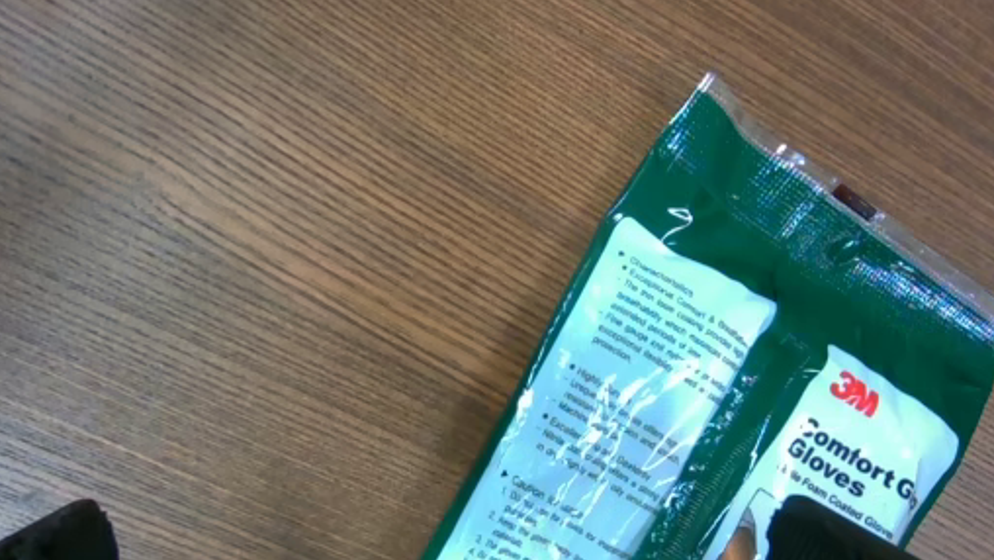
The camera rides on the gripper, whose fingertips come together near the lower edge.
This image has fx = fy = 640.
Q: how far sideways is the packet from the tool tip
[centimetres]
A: 9.4cm to the right
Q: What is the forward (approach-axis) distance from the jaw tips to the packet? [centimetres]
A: 8.7cm
